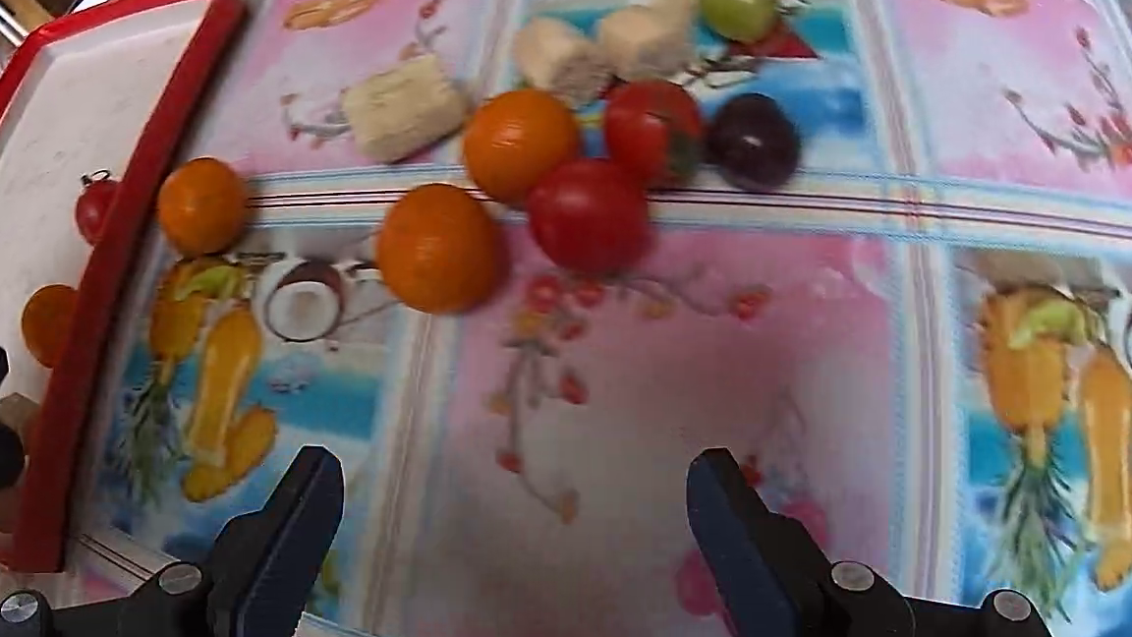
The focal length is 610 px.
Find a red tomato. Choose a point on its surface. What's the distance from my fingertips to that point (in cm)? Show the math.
Where the fingertips would meet: pixel (516, 464), depth: about 12.9 cm
Red tomato: pixel (585, 209), depth: about 14.9 cm
Forward = object depth - fingertip depth = 14.9 - 12.9 = 2.0 cm
Right of the fingertips: about 1.7 cm
Down from the fingertips: about -5.9 cm
Distance = sqrt(forward^2 + right^2 + down^2) = sqrt(2.0^2 + 1.7^2 + (-5.9)^2) = 6.5 cm
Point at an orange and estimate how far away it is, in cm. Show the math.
Location: (437, 249)
Edge pixels: (393, 204), (486, 297)
Span in the image = sqrt((486 - 393)^2 + (297 - 204)^2) = 132 px
True span: about 3.6 cm
Depth = focal length * true span / span in the image = 610 * 3.6 / 132 = 16.6 cm
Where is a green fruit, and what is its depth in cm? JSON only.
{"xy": [738, 5], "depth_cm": 17.2}
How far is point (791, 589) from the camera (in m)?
0.07
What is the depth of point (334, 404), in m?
0.18
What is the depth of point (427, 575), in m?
0.15
